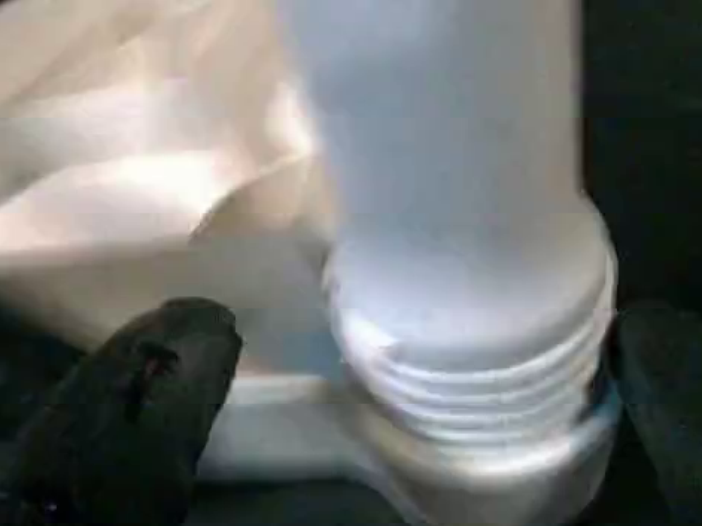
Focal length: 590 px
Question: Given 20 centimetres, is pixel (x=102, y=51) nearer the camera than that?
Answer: no

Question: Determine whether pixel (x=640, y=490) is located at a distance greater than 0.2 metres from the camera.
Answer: no

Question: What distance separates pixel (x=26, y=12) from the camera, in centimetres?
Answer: 38.8 centimetres

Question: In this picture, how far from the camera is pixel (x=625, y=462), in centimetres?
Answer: 13.1 centimetres

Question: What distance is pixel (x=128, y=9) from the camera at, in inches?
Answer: 16.7 inches

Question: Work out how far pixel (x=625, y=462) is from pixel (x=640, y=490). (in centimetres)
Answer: 0.7 centimetres

